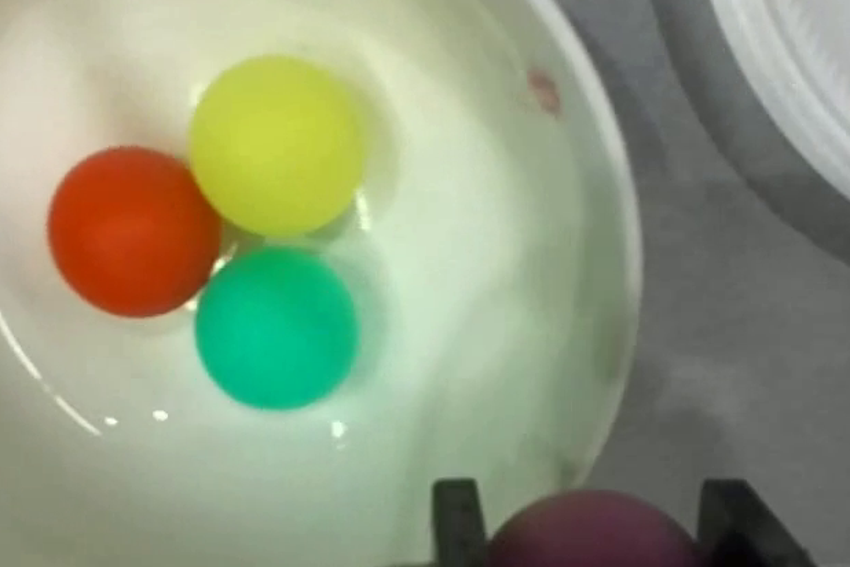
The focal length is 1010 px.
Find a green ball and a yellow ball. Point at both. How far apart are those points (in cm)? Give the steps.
Green ball: at (275, 326), depth ≈ 23.6 cm
Yellow ball: at (275, 145), depth ≈ 22.3 cm
Difference in the image plane ≈ 3.9 cm
Depth difference = 23.6 − 22.3 = 1.3 cm
Distance = √(difference in the image plane² + depth difference²) = √(3.9² + 1.3²) = 4.1 cm
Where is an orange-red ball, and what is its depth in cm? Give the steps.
Location: (135, 227)
Opposite edges: (84, 160), (180, 306)
Apparent span = √((180 − 84)² + (306 − 160)²) = 175 px
Real span ≈ 4.0 cm
Depth = focal length × real span ÷ apparent span = 1010 × 4.0 ÷ 175 = 23.1 cm
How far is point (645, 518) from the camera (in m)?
0.163
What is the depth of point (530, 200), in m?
0.224
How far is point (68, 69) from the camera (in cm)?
23.5
